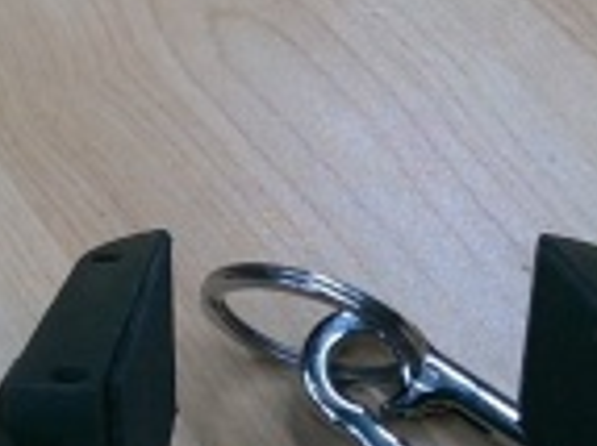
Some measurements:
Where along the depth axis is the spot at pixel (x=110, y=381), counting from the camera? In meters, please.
0.073 meters
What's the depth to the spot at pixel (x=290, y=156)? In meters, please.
0.146 meters
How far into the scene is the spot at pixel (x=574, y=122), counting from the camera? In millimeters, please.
149 millimeters
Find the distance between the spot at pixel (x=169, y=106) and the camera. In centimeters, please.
15.2 centimeters
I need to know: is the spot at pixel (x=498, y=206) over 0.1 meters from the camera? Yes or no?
yes
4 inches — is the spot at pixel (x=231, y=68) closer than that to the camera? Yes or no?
no
